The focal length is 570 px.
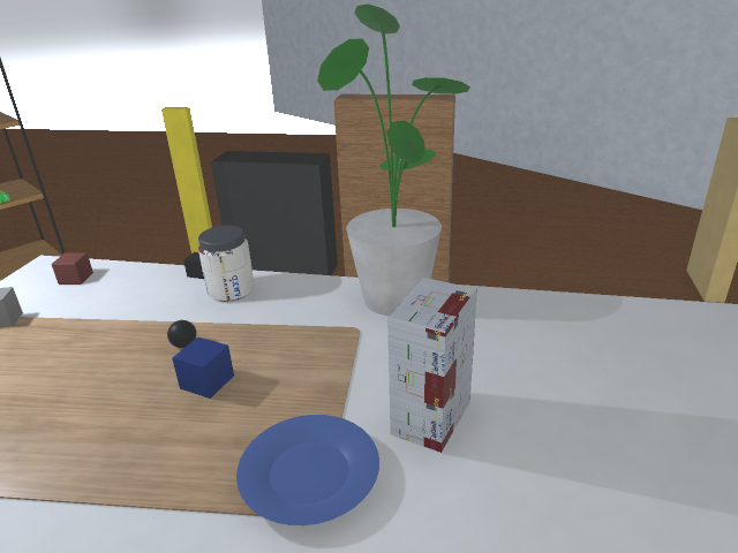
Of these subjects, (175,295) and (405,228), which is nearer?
(405,228)

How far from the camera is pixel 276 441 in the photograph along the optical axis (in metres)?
0.63

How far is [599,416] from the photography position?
0.66 m

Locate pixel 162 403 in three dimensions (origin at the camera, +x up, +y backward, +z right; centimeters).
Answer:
(-15.9, -70.6, -25.8)

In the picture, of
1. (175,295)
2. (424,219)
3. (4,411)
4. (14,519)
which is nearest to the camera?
(14,519)

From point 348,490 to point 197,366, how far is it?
0.25m

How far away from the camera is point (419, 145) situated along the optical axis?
713 millimetres

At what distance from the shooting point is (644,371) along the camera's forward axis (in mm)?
730

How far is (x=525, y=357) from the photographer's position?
76.4cm

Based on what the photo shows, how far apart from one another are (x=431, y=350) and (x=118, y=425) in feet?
1.28

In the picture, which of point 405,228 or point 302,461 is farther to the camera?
point 405,228

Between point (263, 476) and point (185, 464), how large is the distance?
0.310 ft

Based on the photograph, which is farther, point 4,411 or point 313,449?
point 4,411

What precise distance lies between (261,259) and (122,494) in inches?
88.51

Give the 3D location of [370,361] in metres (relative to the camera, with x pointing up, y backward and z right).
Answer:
(-0.115, -0.770, 0.002)

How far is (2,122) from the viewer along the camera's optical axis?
2.11m

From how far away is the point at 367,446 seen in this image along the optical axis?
0.61m

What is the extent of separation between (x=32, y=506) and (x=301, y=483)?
0.28 meters

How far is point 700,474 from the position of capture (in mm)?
584

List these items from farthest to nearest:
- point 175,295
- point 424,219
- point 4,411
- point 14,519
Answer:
point 175,295, point 424,219, point 4,411, point 14,519

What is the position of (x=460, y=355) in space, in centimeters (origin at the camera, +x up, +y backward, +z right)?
(-8.5, -60.9, 9.8)

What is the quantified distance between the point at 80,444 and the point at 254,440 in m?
0.21

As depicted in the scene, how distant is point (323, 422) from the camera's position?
65.0 cm
